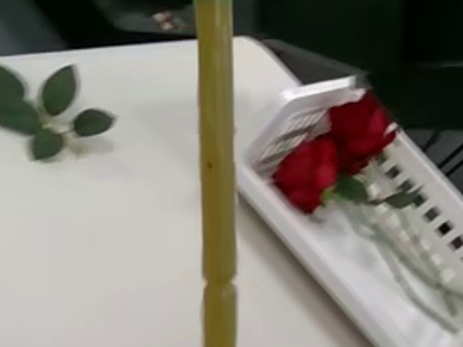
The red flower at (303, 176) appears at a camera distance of 76 cm.
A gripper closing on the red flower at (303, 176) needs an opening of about 8 cm.
